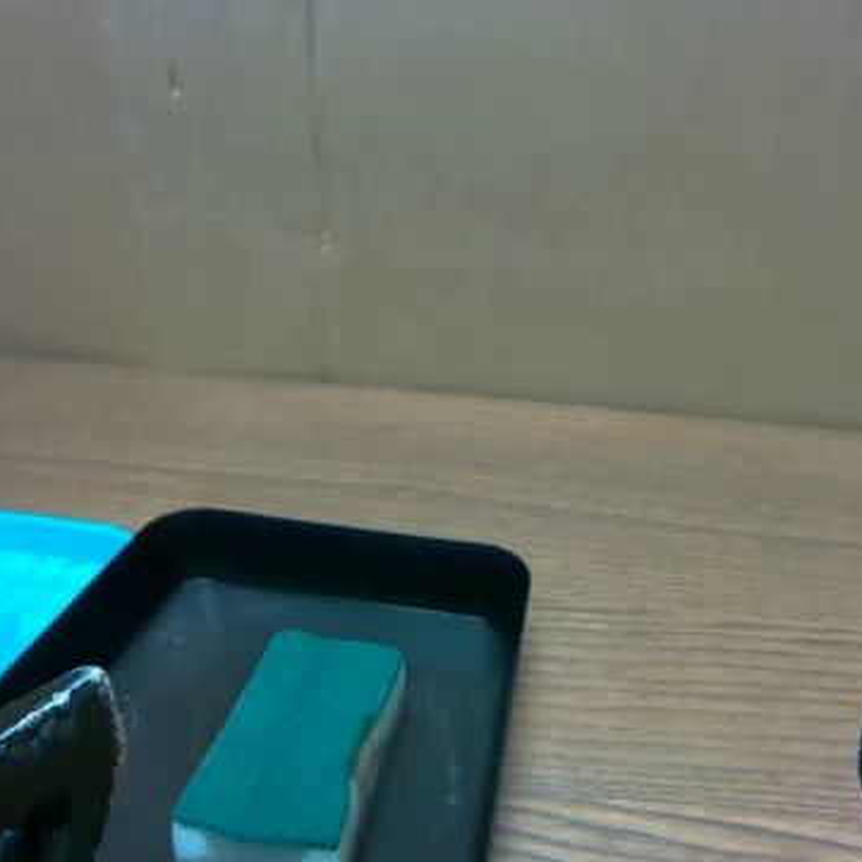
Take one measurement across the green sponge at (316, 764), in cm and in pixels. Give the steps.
True size ~ 5.6 cm
Endpoints: (221, 732), (371, 783)
Size in pixels = sqrt((371 - 221)**2 + (783 - 732)**2) = 158 px
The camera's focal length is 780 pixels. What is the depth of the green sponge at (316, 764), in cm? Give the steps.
Depth = focal length * true size / size in pixels = 780 * 5.6 / 158 = 27.6 cm
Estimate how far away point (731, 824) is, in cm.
29.0
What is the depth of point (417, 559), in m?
0.38
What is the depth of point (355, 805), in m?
0.26
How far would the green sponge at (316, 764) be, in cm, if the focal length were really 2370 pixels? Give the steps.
Depth = focal length * true size / size in pixels = 2370 * 5.6 / 158 = 84.0 cm
